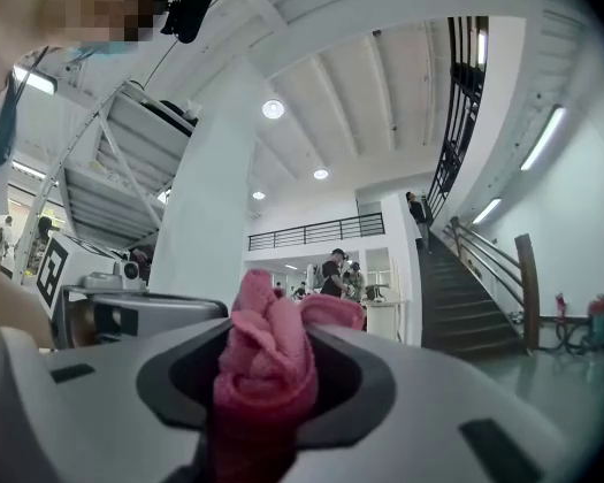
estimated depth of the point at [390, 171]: 5.87 metres.
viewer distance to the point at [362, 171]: 6.27 metres.
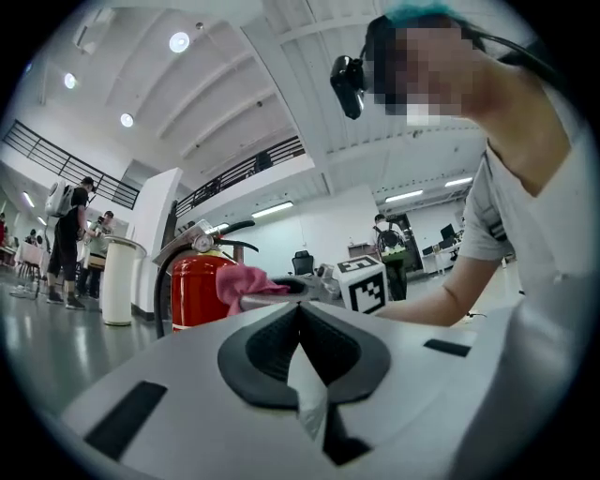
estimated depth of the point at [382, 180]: 3.48 metres.
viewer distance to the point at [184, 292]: 0.17 metres.
